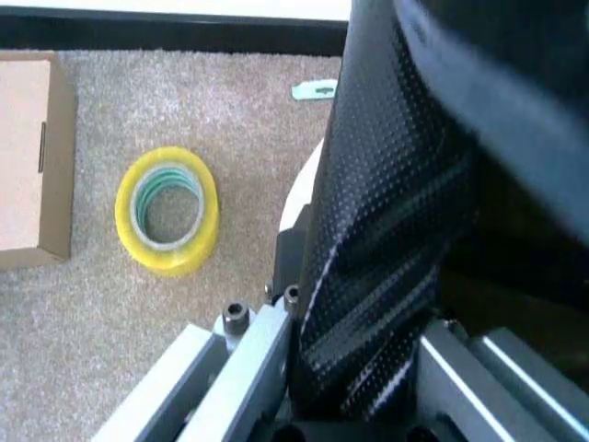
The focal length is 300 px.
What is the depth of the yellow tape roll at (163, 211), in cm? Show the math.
Real size ≈ 12.1 cm
Edges: (115, 211), (218, 211)
Apparent size = 218 - 115 = 103 px
Depth = focal length * real size / apparent size = 300 * 12.1 / 103 = 35.2 cm
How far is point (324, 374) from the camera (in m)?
0.081
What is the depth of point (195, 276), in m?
0.390
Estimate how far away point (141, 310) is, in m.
0.367
